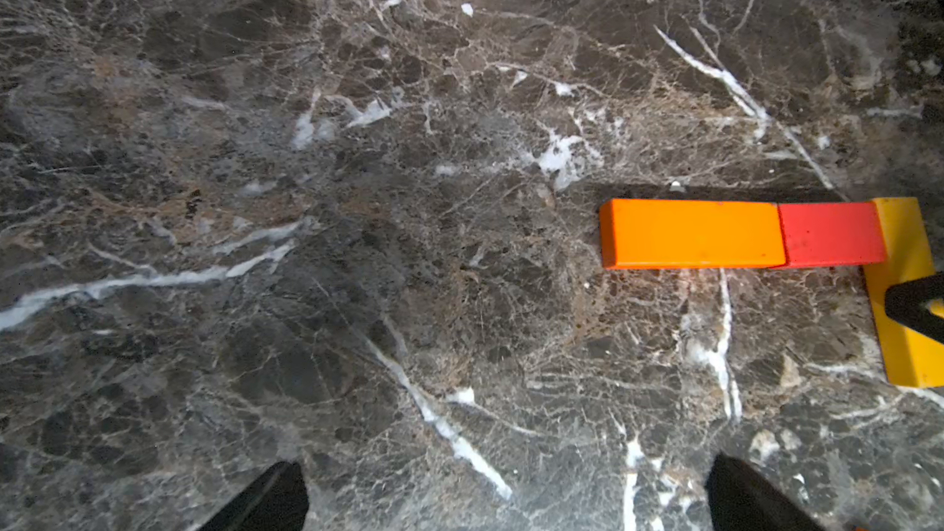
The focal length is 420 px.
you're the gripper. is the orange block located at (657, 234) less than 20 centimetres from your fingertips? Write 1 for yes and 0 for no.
1
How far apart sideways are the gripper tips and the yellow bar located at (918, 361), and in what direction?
Right 20.5 centimetres.
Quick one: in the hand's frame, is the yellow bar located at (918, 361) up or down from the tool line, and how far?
Down 5.4 centimetres.
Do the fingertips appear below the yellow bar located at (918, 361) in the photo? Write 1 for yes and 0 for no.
1.
